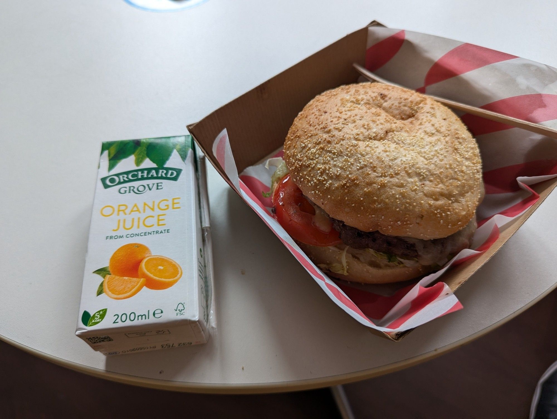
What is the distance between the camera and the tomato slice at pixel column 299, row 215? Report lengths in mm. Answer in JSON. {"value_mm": 271}
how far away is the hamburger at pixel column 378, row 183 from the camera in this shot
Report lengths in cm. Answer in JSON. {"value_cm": 24}
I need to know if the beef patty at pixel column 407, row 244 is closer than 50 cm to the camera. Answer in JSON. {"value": true}
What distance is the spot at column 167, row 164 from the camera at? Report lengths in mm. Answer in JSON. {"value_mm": 267}
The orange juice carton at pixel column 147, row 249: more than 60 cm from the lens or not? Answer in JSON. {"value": false}
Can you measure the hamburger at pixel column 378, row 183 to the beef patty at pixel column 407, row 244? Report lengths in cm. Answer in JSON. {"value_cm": 4}
